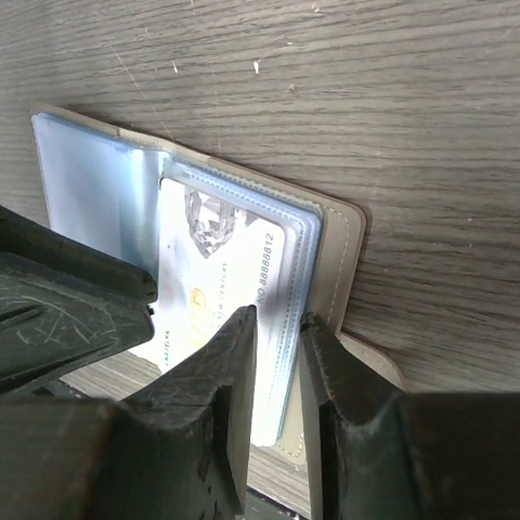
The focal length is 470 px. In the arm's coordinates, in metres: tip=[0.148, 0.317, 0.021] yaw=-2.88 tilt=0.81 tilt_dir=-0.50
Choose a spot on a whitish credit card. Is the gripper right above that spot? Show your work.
Whitish credit card: at (222, 244)
Where the gripper would land: (279, 320)
Gap right in the picture ≈ -0.022 m
Gap up in the picture ≈ 0.021 m
Picture right, in the arm's axes = (cos(yaw), sin(yaw)) = (cos(-2.88), sin(-2.88)) = (-0.966, -0.259)
Picture up, in the arm's axes = (-sin(yaw), cos(yaw)) = (0.259, -0.966)
Move = gap right · picture right + gap up · picture up = -0.022 · (-0.966, -0.259) + 0.021 · (0.259, -0.966) = (0.027, -0.015) m
Target = tip + move = (0.148, 0.317) + (0.027, -0.015) = (0.175, 0.302) m
Length of the move = √(0.027² + (-0.015)²) = 0.031 m
Lined up (within 0.02 m)? 0.031 ≥ 0.02, so no
